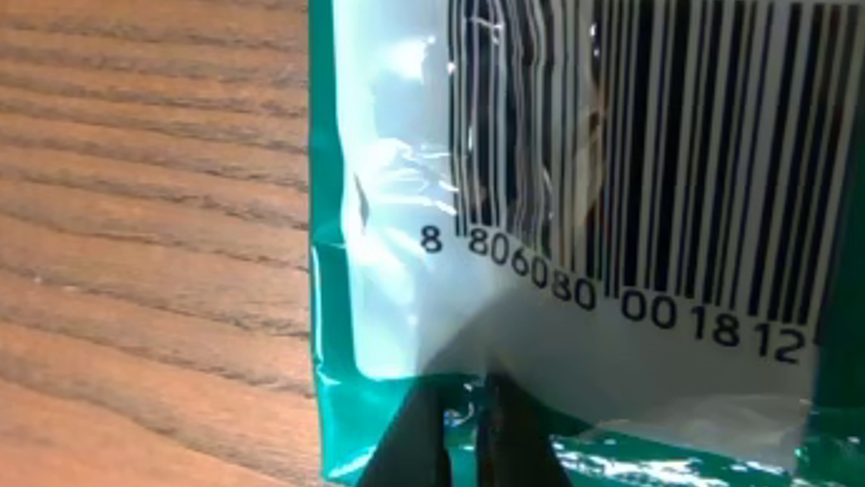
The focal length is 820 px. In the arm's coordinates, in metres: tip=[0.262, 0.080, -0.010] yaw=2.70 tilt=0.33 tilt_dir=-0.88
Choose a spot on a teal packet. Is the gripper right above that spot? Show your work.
Teal packet: pixel (786, 16)
Going straight down, the gripper lands at: (461, 427)
Offset right in the picture ~ 0.031 m
Offset up in the picture ~ 0.052 m
Picture right, in the arm's axes = (cos(yaw), sin(yaw)) = (cos(2.70), sin(2.70)) = (-0.904, 0.427)
Picture up, in the arm's axes = (-sin(yaw), cos(yaw)) = (-0.427, -0.904)
Move = offset right * picture right + offset up * picture up = 0.031 * (-0.904, 0.427) + 0.052 * (-0.427, -0.904) = (-0.050, -0.034) m
Goal = tip + move = (0.262, 0.080) + (-0.050, -0.034) = (0.212, 0.046) m
Length of the move = sqrt((-0.050)**2 + (-0.034)**2) = 0.060 m
Lined up (within 0.02 m)? 0.060 >= 0.02, so no
